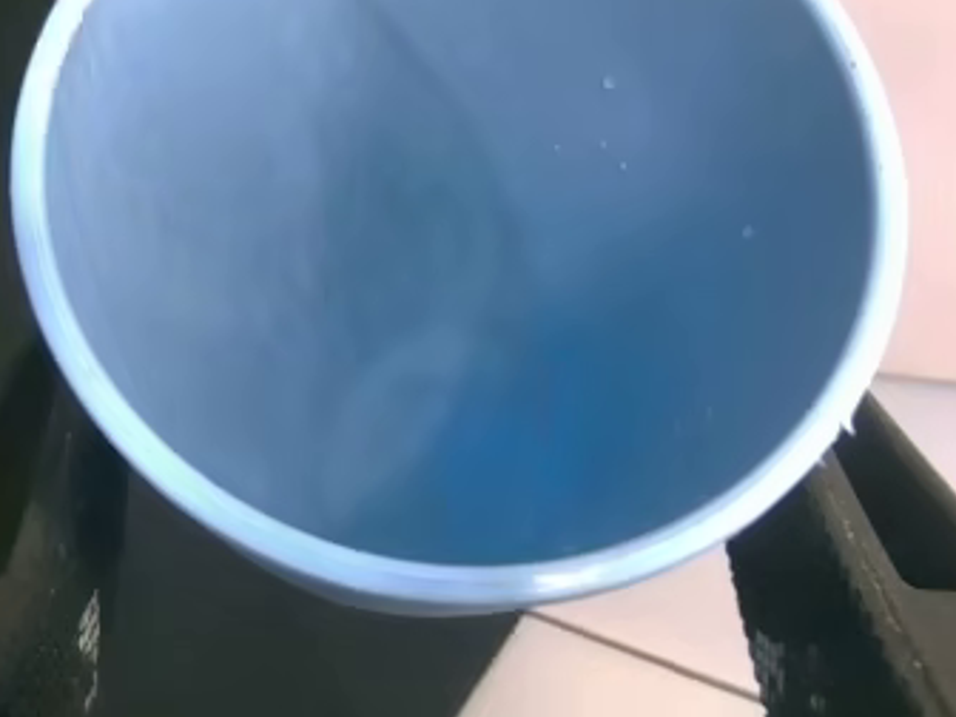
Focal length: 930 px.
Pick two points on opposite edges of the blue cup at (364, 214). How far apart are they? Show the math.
True span ≈ 7.6 cm
Endpoints: (15, 214), (903, 214)
Apparent span = 903 - 15 = 888 px
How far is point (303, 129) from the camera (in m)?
0.123
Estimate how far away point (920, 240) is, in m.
0.440
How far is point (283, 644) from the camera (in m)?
0.373
